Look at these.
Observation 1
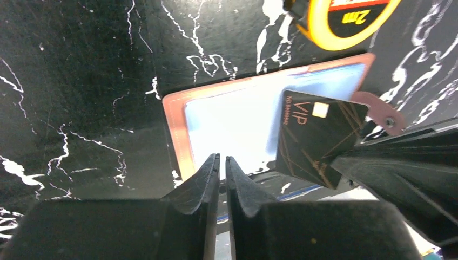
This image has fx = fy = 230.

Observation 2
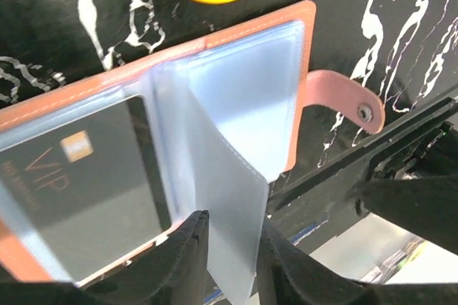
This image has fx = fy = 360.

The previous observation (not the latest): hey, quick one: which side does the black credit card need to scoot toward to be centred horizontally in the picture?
left
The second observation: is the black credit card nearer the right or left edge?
left
